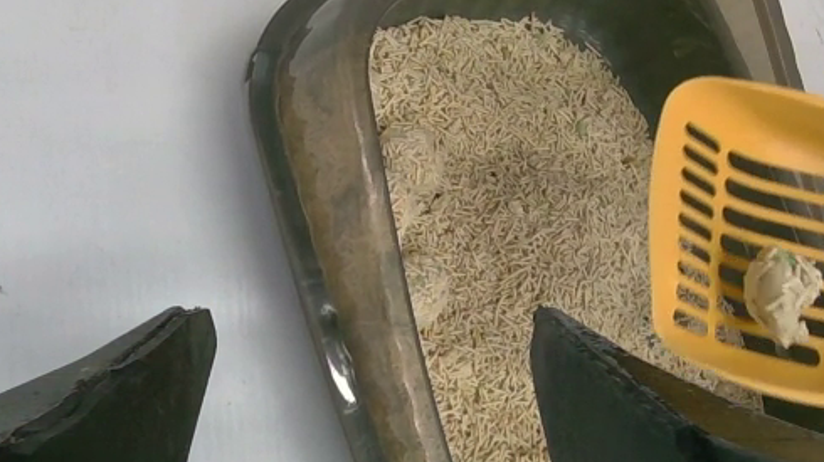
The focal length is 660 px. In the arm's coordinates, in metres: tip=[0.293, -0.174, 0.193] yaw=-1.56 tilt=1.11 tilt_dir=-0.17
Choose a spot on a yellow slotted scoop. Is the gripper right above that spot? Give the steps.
Yellow slotted scoop: at (762, 167)
Where the gripper would land: (251, 349)
Error right in the picture ≈ 0.165 m
Error up in the picture ≈ 0.064 m
Picture right, in the arm's axes = (cos(yaw), sin(yaw)) = (cos(-1.56), sin(-1.56)) = (0.011, -1.000)
Picture up, in the arm's axes = (-sin(yaw), cos(yaw)) = (1.000, 0.011)
Move = error right * picture right + error up * picture up = 0.165 * (0.011, -1.000) + 0.064 * (1.000, 0.011) = (0.066, -0.164) m
Target = tip + move = (0.293, -0.174) + (0.066, -0.164) = (0.359, -0.338) m
Length of the move = sqrt(0.066^2 + (-0.164)^2) = 0.177 m
Lined up (within 0.02 m)? 0.177 >= 0.02, so no
